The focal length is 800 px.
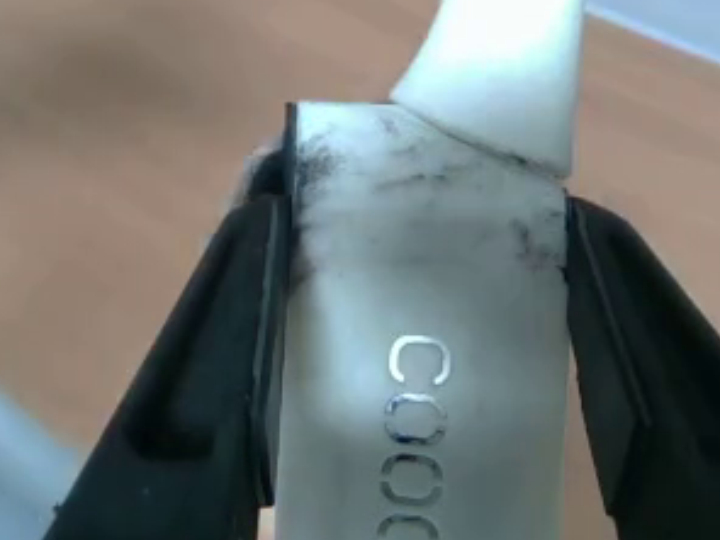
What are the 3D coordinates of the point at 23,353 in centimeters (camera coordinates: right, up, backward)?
(-22.3, -5.5, -52.5)

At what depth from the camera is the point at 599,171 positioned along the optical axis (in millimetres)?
613

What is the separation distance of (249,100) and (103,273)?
201 mm

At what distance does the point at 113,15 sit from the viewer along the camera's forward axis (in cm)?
71.8

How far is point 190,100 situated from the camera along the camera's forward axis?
0.67 m

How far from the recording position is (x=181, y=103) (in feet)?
2.20

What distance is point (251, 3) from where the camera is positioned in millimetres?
726

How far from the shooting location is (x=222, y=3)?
729 mm

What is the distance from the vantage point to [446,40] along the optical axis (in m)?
0.13

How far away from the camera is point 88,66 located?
700mm

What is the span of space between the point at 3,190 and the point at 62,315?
135mm

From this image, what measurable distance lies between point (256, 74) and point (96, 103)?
13.9 centimetres

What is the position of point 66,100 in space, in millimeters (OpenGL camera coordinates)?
(-251, 145, -672)

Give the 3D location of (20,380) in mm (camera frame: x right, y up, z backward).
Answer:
(-221, -72, -518)

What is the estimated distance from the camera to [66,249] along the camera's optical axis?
22.52 inches

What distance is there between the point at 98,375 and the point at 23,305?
3.29 inches
